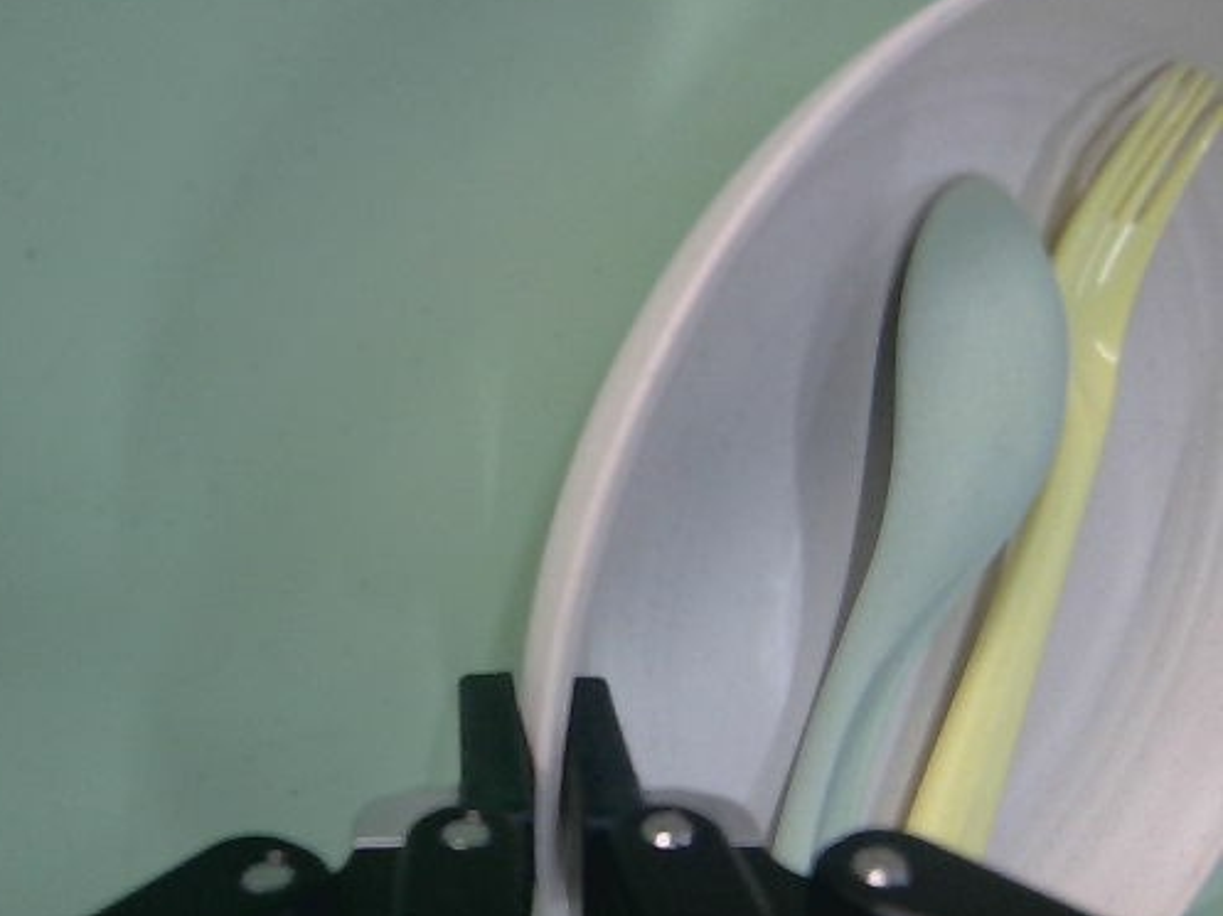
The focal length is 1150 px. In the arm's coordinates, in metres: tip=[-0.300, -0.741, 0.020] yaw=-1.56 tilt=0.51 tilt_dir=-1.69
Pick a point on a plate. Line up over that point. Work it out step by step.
Plate: pixel (707, 542)
Spot straight below the gripper: (485, 706)
Error right in the image ≈ 0.033 m
Error up in the image ≈ 0.023 m
Image right, in the arm's axes = (cos(yaw), sin(yaw)) = (cos(-1.56), sin(-1.56)) = (0.011, -1.000)
Image up, in the arm's axes = (-sin(yaw), cos(yaw)) = (1.000, 0.011)
Move = error right × image right + error up × image up = 0.033 × (0.011, -1.000) + 0.023 × (1.000, 0.011) = (0.023, -0.033) m
Goal = tip + move = (-0.300, -0.741) + (0.023, -0.033) = (-0.277, -0.774) m
Length of the move = √(0.023² + (-0.033)²) = 0.040 m
Lined up to begin with (within 0.02 m)? 0.040 ≥ 0.02, so no
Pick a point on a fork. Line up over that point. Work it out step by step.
Fork: pixel (1106, 247)
Spot straight below the gripper: (485, 706)
Error right in the image ≈ 0.114 m
Error up in the image ≈ 0.063 m
Image right, in the arm's axes = (cos(yaw), sin(yaw)) = (cos(-1.56), sin(-1.56)) = (0.011, -1.000)
Image up, in the arm's axes = (-sin(yaw), cos(yaw)) = (1.000, 0.011)
Move = error right × image right + error up × image up = 0.114 × (0.011, -1.000) + 0.063 × (1.000, 0.011) = (0.064, -0.113) m
Goal = tip + move = (-0.300, -0.741) + (0.064, -0.113) = (-0.236, -0.854) m
Length of the move = √(0.064² + (-0.113)²) = 0.130 m
Lined up to begin with (within 0.02 m)? 0.130 ≥ 0.02, so no
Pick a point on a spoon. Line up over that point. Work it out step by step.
Spoon: pixel (980, 328)
Spot straight below the gripper: (485, 706)
Error right in the image ≈ 0.077 m
Error up in the image ≈ 0.052 m
Image right, in the arm's axes = (cos(yaw), sin(yaw)) = (cos(-1.56), sin(-1.56)) = (0.011, -1.000)
Image up, in the arm's axes = (-sin(yaw), cos(yaw)) = (1.000, 0.011)
Move = error right × image right + error up × image up = 0.077 × (0.011, -1.000) + 0.052 × (1.000, 0.011) = (0.053, -0.076) m
Goal = tip + move = (-0.300, -0.741) + (0.053, -0.076) = (-0.247, -0.817) m
Length of the move = √(0.053² + (-0.076)²) = 0.093 m
Lined up to begin with (within 0.02 m)? 0.093 ≥ 0.02, so no
